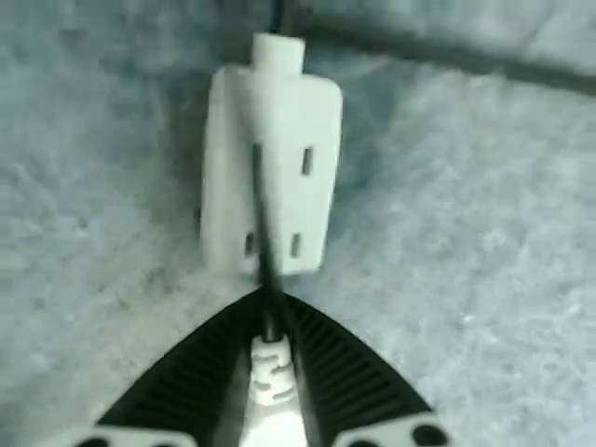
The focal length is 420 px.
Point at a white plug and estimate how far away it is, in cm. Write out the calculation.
Position in the image: (280, 109)
Opposite edges: (205, 149), (337, 160)
Span in pixels = √((337 − 205)² + (160 − 149)²) = 132 px
True span ≈ 3.1 cm
Depth = focal length × true span ÷ span in pixels = 420 × 3.1 ÷ 132 = 9.9 cm
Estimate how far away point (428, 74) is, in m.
0.12
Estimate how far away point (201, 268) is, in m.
0.12
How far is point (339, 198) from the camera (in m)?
0.12
